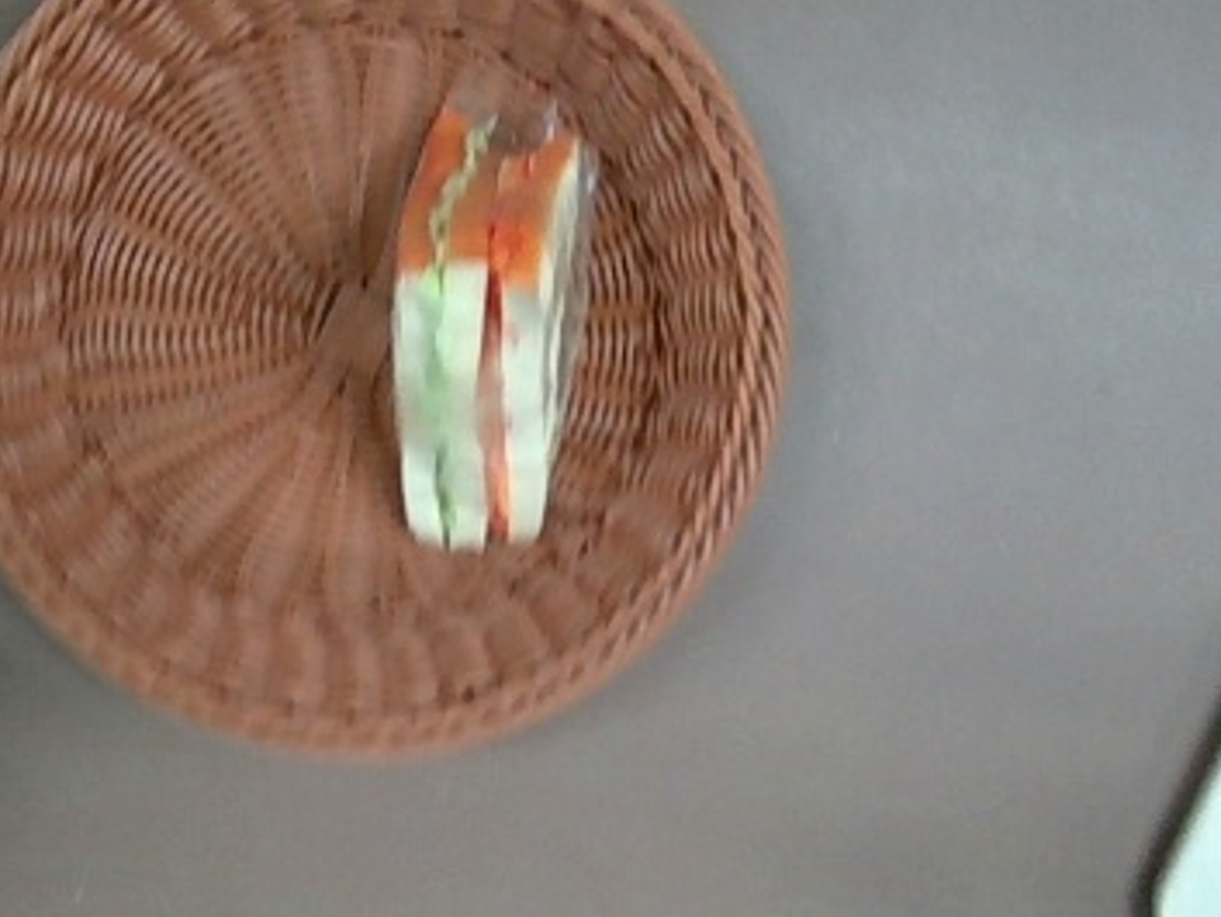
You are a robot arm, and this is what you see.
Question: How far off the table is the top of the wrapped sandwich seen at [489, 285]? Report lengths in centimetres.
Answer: 12.8 centimetres

